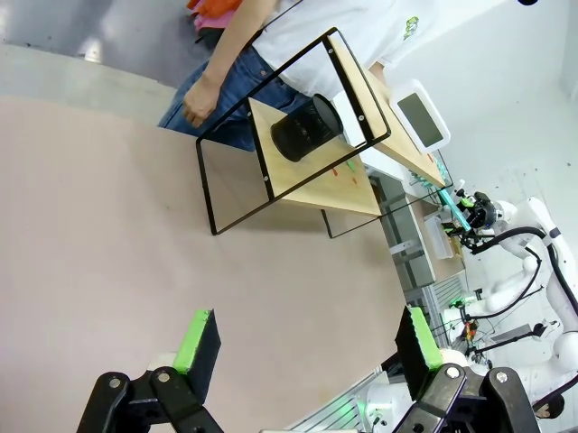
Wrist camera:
the depth at the surface at (305, 158)? Reply in plain English.
Answer: I'd estimate 2.0 feet.
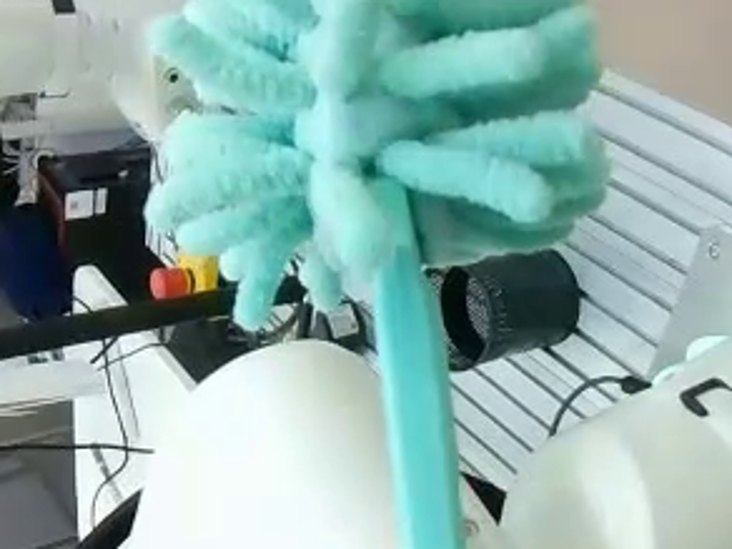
the depth at the surface at (352, 234)? Reply in plain English.
Answer: I'd estimate 0.4 feet.
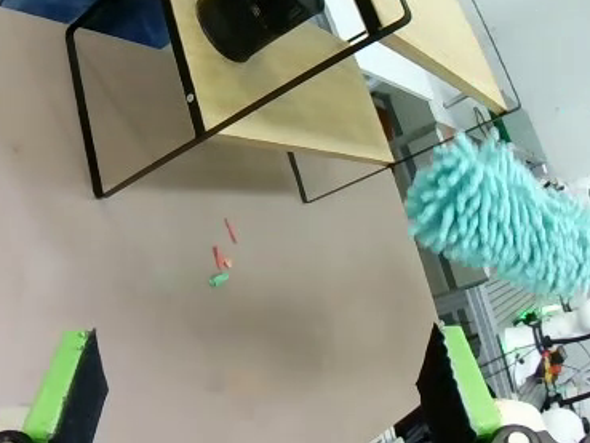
the depth at the surface at (541, 74)? Reply in plain English.
Answer: I'd estimate 12.0 feet.
